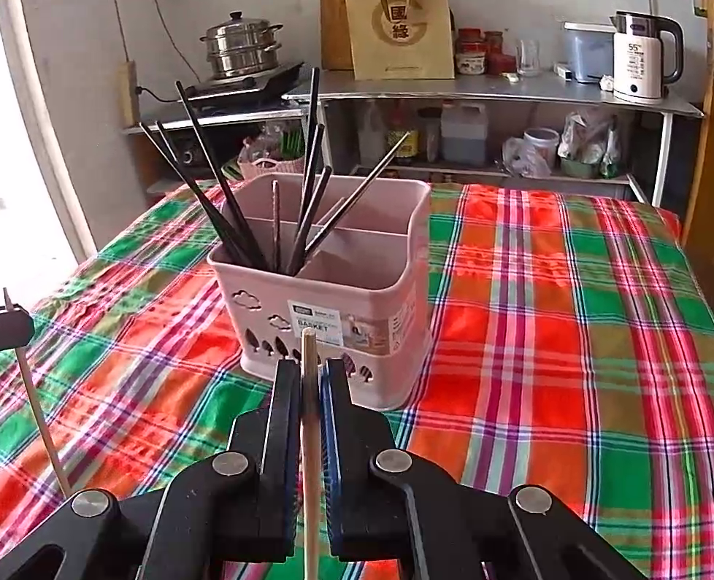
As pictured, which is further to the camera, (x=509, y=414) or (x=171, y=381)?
(x=171, y=381)

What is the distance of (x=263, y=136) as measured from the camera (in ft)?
4.490

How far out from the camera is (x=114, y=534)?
0.193 feet

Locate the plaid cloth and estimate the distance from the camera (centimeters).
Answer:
(564,356), 34.7 centimeters

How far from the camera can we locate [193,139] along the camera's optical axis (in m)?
1.487

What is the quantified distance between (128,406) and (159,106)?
1.524 metres

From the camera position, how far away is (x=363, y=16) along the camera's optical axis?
1.163 m

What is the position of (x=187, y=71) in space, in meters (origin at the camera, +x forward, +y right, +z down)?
(1.622, -0.690, -0.911)

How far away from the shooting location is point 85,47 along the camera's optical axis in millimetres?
1126

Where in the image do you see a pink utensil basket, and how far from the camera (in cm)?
[404,327], 30.5 cm

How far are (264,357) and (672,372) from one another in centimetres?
34.7

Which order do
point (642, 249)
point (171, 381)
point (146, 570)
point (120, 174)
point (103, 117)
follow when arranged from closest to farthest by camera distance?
1. point (146, 570)
2. point (171, 381)
3. point (642, 249)
4. point (103, 117)
5. point (120, 174)

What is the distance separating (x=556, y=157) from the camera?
139.3 cm

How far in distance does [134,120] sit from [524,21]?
4.673ft

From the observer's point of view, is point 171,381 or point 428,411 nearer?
point 428,411

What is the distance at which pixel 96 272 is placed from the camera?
1.712ft

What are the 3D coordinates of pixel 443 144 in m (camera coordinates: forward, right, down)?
(1.488, 0.309, -0.500)

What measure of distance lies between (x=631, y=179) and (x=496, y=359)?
4.314 feet

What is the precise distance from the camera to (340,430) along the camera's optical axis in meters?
0.091
